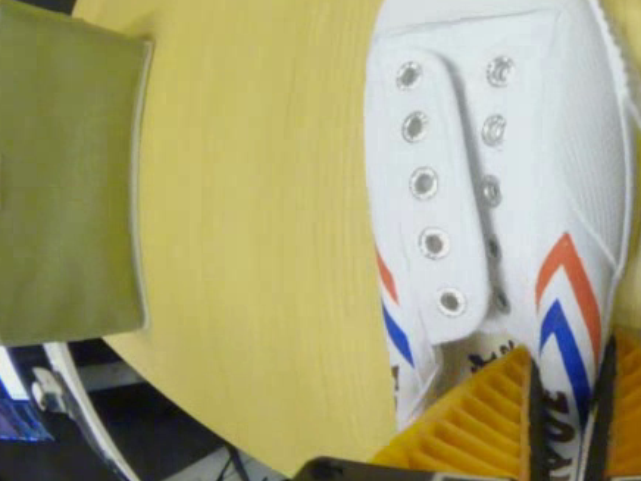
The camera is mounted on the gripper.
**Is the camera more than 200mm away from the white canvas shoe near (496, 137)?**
no

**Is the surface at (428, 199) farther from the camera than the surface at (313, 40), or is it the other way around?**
surface at (313, 40)

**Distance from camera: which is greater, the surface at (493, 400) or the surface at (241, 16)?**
surface at (241, 16)

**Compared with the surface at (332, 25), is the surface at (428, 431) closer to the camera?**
yes

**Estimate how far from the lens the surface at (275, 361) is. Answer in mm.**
272

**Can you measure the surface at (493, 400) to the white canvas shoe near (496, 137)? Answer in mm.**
83

